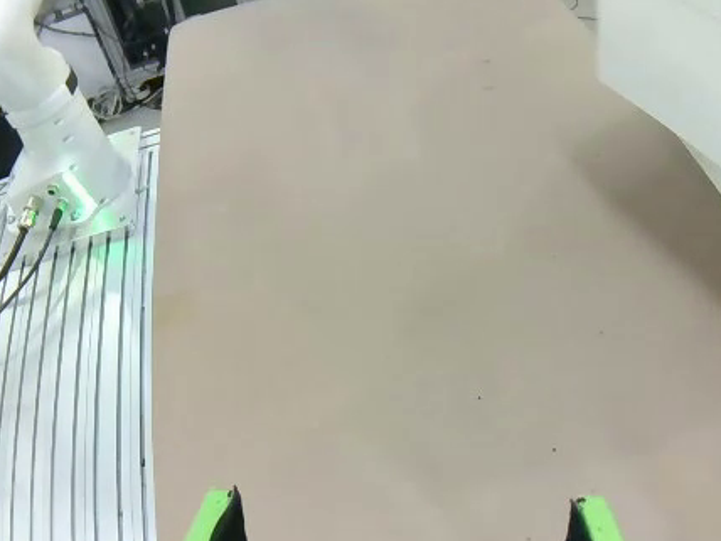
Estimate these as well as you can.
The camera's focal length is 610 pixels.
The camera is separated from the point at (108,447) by 0.637 m.
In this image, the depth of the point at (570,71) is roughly 0.718 m.
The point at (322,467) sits 0.449 m from the camera.
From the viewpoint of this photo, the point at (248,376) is 0.507 m away.
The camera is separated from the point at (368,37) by 0.817 m.
